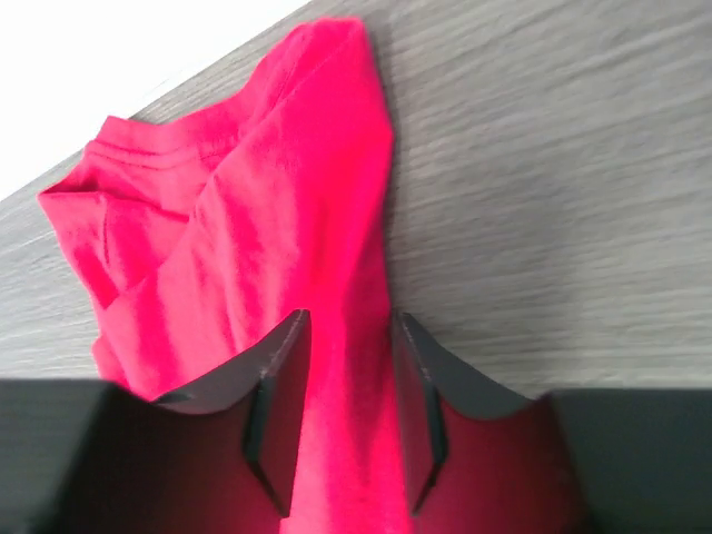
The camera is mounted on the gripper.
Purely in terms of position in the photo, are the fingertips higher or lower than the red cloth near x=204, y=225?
lower
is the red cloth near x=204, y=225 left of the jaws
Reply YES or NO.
YES
